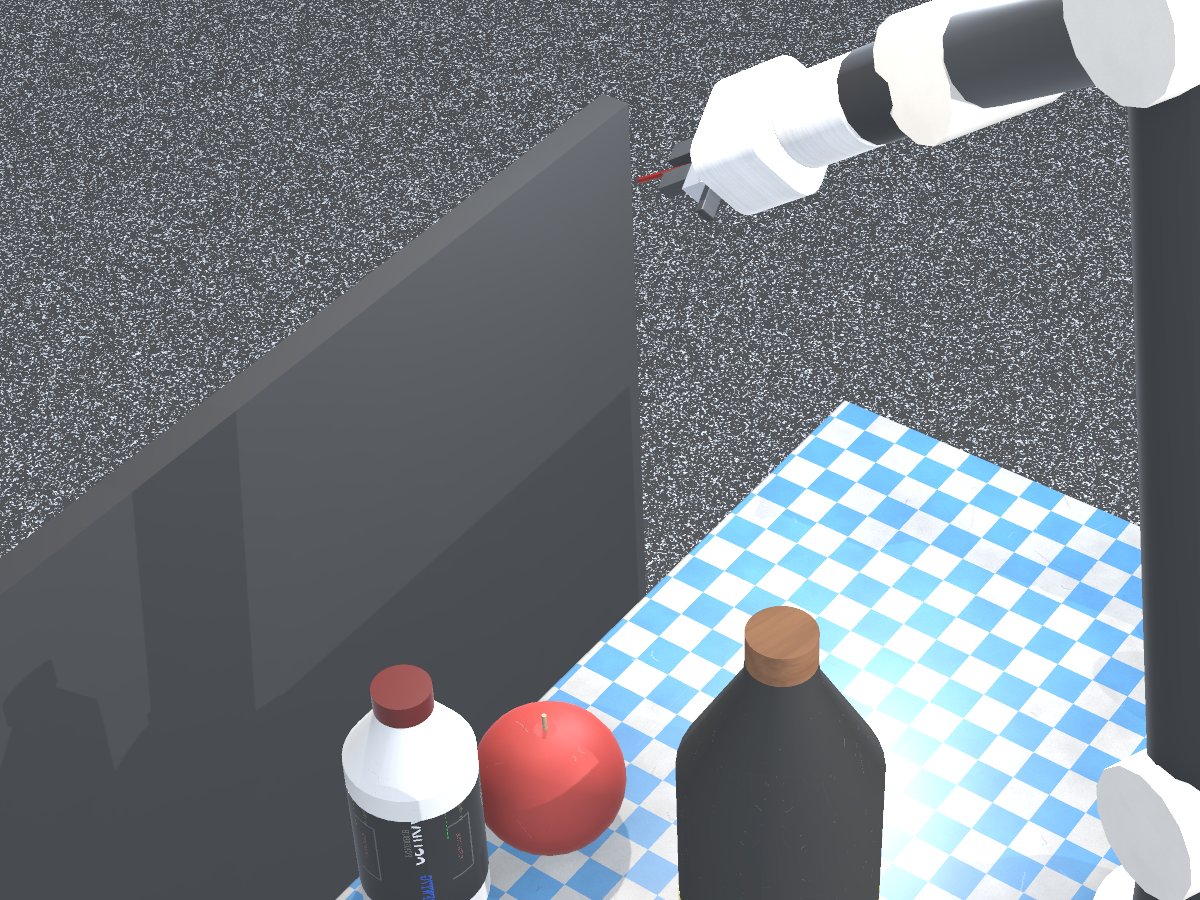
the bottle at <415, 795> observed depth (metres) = 1.24
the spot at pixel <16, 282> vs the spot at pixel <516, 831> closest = spot at pixel <516, 831>
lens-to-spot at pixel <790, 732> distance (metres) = 1.03
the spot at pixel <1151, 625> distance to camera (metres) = 1.13
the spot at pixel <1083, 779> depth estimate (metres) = 1.37
